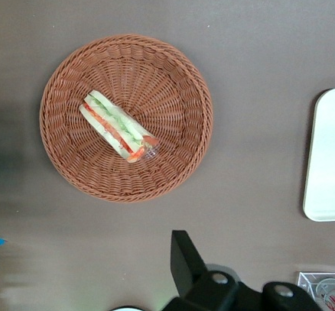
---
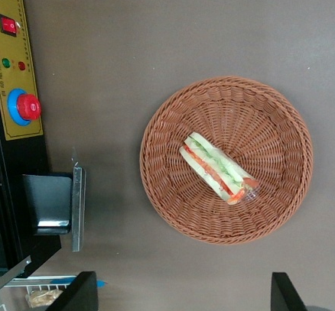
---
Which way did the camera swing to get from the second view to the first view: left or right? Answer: right
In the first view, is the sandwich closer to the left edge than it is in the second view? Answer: yes
